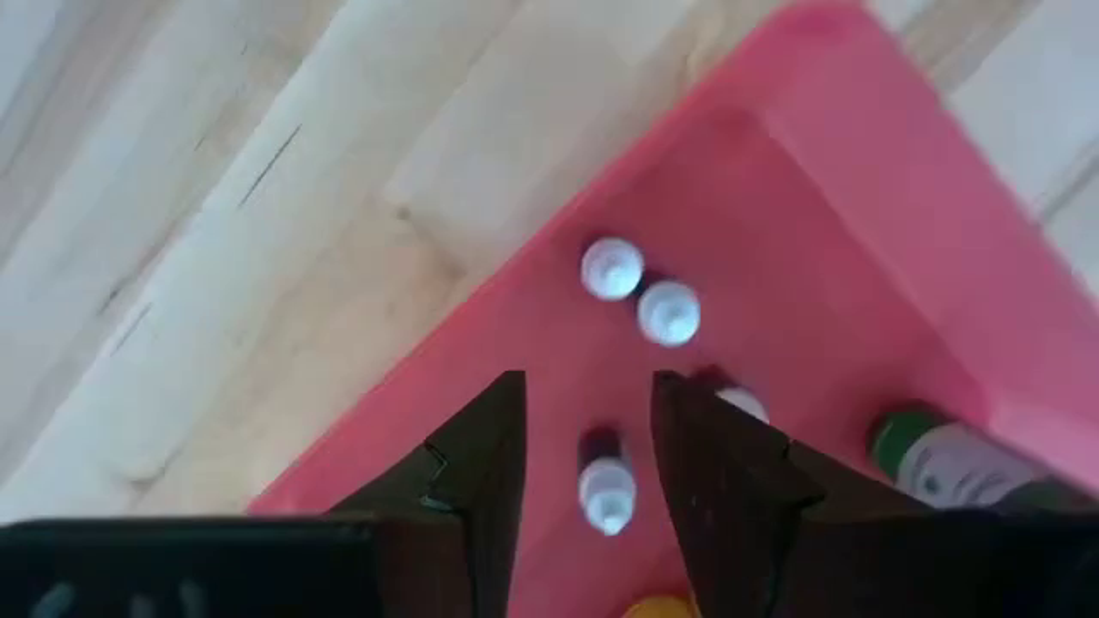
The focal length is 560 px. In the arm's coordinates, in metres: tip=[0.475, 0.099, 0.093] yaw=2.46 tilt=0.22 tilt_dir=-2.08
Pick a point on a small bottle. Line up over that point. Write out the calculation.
Small bottle: at (612, 263)
Going straight down, the gripper lands at: (587, 320)
Offset right in the picture ≈ 0.006 m
Offset up in the picture ≈ 0.024 m
Picture right, in the arm's axes = (cos(yaw), sin(yaw)) = (cos(2.46), sin(2.46)) = (-0.777, 0.630)
Picture up, in the arm's axes = (-sin(yaw), cos(yaw)) = (-0.630, -0.777)
Move = offset right * picture right + offset up * picture up = 0.006 * (-0.777, 0.630) + 0.024 * (-0.630, -0.777) = (-0.020, -0.015) m
Goal = tip + move = (0.475, 0.099) + (-0.020, -0.015) = (0.455, 0.084) m
Distance to move = sqrt((-0.020)^2 + (-0.015)^2) = 0.025 m
Lined up before the move (within 0.02 m)? 0.025 >= 0.02, so no
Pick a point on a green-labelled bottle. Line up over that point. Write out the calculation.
Green-labelled bottle: at (959, 472)
Going straight down, the gripper lands at: (587, 320)
Offset right in the picture ≈ 0.112 m
Offset up in the picture ≈ -0.039 m
Picture right, in the arm's axes = (cos(yaw), sin(yaw)) = (cos(2.46), sin(2.46)) = (-0.777, 0.630)
Picture up, in the arm's axes = (-sin(yaw), cos(yaw)) = (-0.630, -0.777)
Move = offset right * picture right + offset up * picture up = 0.112 * (-0.777, 0.630) + (-0.039) * (-0.630, -0.777) = (-0.062, 0.101) m
Goal = tip + move = (0.475, 0.099) + (-0.062, 0.101) = (0.413, 0.200) m
Distance to move = sqrt((-0.062)^2 + 0.101^2) = 0.119 m
Lined up before the move (within 0.02 m)? 0.119 >= 0.02, so no
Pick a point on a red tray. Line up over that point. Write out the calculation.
Red tray: at (807, 194)
Going straight down, the gripper lands at: (587, 320)
Offset right in the picture ≈ 0.077 m
Offset up in the picture ≈ 0.046 m
Picture right, in the arm's axes = (cos(yaw), sin(yaw)) = (cos(2.46), sin(2.46)) = (-0.777, 0.630)
Picture up, in the arm's axes = (-sin(yaw), cos(yaw)) = (-0.630, -0.777)
Move = offset right * picture right + offset up * picture up = 0.077 * (-0.777, 0.630) + 0.046 * (-0.630, -0.777) = (-0.089, 0.013) m
Goal = tip + move = (0.475, 0.099) + (-0.089, 0.013) = (0.386, 0.112) m
Distance to move = sqrt((-0.089)^2 + 0.013^2) = 0.090 m
Lined up before the move (within 0.02 m)? 0.090 >= 0.02, so no
